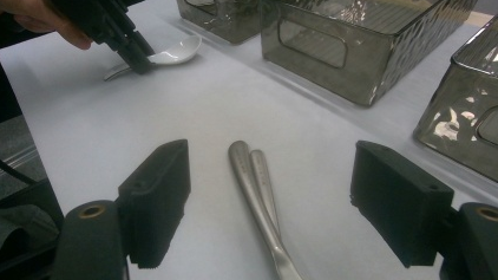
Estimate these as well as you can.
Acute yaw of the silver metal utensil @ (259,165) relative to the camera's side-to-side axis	80°
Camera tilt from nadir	41°
